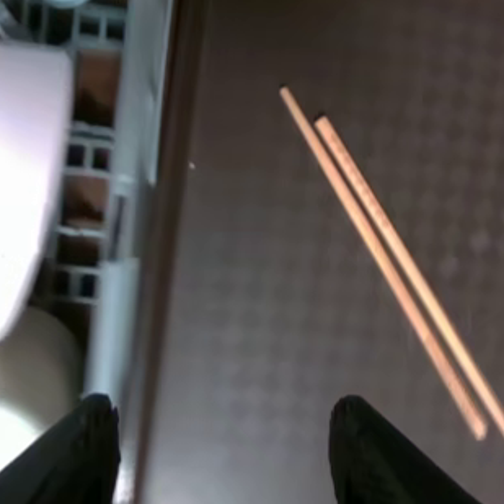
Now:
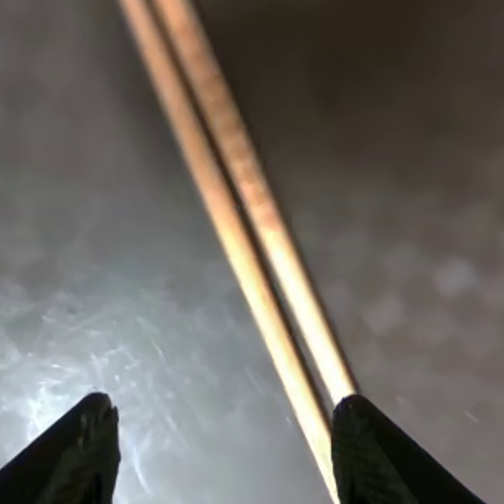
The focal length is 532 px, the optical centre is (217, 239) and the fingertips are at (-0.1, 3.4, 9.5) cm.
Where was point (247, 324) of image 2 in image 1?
[381, 281]
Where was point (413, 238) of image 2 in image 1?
[455, 222]
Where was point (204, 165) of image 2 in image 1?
[349, 201]
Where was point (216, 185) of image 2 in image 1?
[356, 210]
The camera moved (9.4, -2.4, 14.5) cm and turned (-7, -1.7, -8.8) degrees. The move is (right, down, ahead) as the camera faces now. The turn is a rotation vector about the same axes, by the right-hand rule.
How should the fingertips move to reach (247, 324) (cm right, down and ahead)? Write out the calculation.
Same point in image 1: (381, 281)
Lens distortion: small
Corrected for the turn = (381, 281) rotated by (7, 1.7, 8.8) degrees = (394, 242)
Disparity in x = 394 − 247 = 147 px
Pixels from centre = 394 − 217 = 177 px
Depth = (focal length × move right − pixels from centre × move ahead) ÷ disparity = (532 × 9.4 − 177 × 14.5) ÷ 147 = (5000.8 − 2566.5) ÷ 147 = 2434.3 ÷ 147 = 16.6 cm
Right of the camera = (x − centre x) × depth ÷ focal length = (247 − 217) × 16.6 ÷ 532 = 0.9 cm
Down from the camera = (y − centre y) × depth ÷ focal length = (324 − 239) × 16.6 ÷ 532 = 2.7 cm
From the fingertips = (right, down, depth) − fingertips = (0.9, 2.7, 16.6) − (-0.1, 3.4, 9.5) = (1.0, -0.7, 7.1) cm
Would closing now pinch that exact spot? no
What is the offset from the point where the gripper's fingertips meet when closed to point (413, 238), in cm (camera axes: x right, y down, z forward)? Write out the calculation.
Same point in image 1: (455, 222)
Lens distortion: small
Corrected for the turn = (455, 222) rotated by (7, 1.7, 8.8) degrees = (481, 195)
Disparity in x = 481 − 413 = 68 px
Pixels from centre = 481 − 217 = 264 px
Depth = (focal length × move right − pixels from centre × move ahead) ÷ disparity = (532 × 9.4 − 264 × 14.5) ÷ 68 = (5000.8 − 3828) ÷ 68 = 1172.8 ÷ 68 = 17.2 cm
Right of the camera = (x − centre x) × depth ÷ focal length = (413 − 217) × 17.2 ÷ 532 = 6.3 cm
Down from the camera = (y − centre y) × depth ÷ focal length = (238 − 239) × 17.2 ÷ 532 = 0.0 cm
From the fingertips = (right, down, depth) − fingertips = (6.3, 0.0, 17.2) − (-0.1, 3.4, 9.5) = (6.4, -3.4, 7.7) cm
Would closing now pinch that exact spot? no
